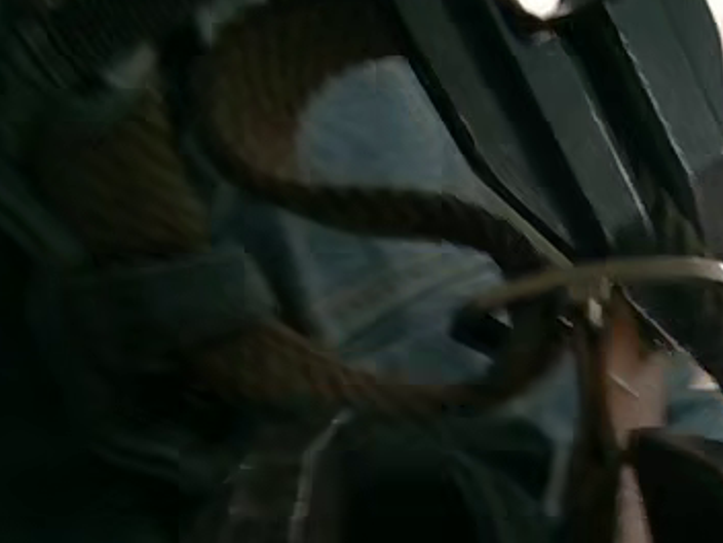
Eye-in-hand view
Estimate the distance from the camera to the brown strap at (606, 478). (in mm)
95 millimetres.
Range to the spot at pixel (155, 40), in mm?
122 millimetres.
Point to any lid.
I can't see the lid here.
